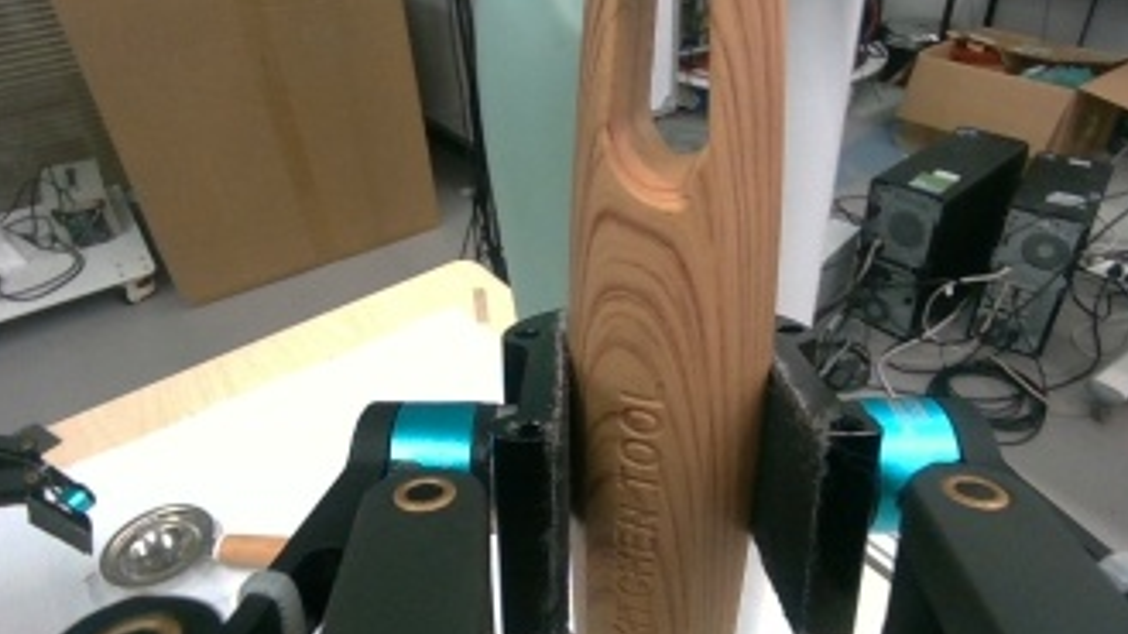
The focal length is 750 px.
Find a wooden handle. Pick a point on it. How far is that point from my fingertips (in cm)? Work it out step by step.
Where the fingertips would meet: at (636, 388), depth ≈ 11.2 cm
Wooden handle: at (673, 231), depth ≈ 8.3 cm
Ahead = object depth - fingertip depth = 8.3 - 11.2 = -2.9 cm
Right of the fingertips ≈ 0.2 cm
Down from the fingertips ≈ -1.9 cm
Total distance = √(ahead² + right² + down²) = √((-2.9)² + 0.2² + (-1.9)²) = 3.5 cm
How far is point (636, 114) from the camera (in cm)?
8.7
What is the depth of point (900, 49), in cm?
280.2
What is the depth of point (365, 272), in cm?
202.5
